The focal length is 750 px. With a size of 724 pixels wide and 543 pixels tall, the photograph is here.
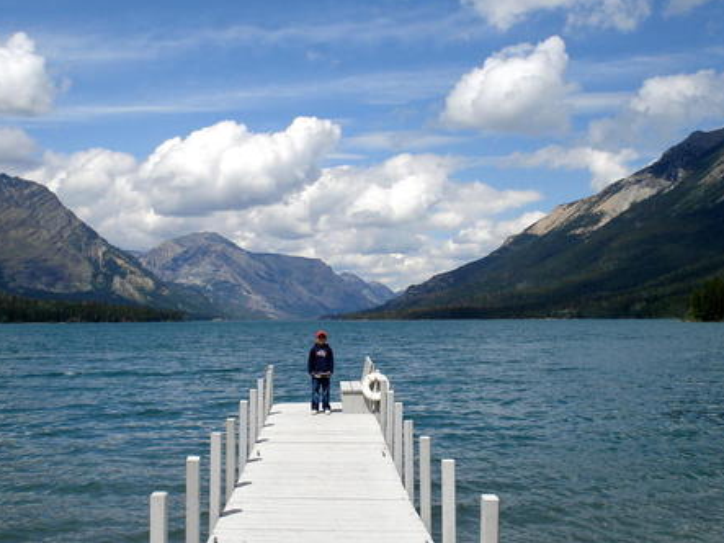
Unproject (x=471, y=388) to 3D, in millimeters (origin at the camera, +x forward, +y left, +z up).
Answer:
(53988, -7778, -8373)

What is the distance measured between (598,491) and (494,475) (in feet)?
11.6

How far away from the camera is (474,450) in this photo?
1158 inches

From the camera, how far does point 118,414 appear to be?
39697 millimetres

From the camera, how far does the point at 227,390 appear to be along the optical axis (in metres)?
54.9

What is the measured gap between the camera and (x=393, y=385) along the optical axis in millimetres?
57705

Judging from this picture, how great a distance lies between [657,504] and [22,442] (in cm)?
2451

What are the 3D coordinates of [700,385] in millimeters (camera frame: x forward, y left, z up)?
(53271, -23379, -7922)

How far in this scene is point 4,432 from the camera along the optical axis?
109 ft

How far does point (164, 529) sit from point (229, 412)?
105 feet

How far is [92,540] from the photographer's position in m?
17.1

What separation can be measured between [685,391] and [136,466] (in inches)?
1477

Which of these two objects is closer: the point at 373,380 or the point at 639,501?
the point at 639,501

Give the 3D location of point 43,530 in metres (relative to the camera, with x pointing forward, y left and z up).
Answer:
(17.97, 7.83, -6.38)

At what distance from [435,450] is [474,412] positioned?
40.1ft

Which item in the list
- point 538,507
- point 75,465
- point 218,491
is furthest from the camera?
point 75,465

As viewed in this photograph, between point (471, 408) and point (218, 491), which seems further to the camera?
point (471, 408)

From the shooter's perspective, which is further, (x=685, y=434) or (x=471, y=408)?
(x=471, y=408)

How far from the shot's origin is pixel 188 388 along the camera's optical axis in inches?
2187

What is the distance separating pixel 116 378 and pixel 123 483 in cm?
4294

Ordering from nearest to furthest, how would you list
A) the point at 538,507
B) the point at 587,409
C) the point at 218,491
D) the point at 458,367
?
the point at 218,491 < the point at 538,507 < the point at 587,409 < the point at 458,367

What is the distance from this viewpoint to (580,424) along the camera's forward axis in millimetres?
36440

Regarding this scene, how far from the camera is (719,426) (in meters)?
35.1
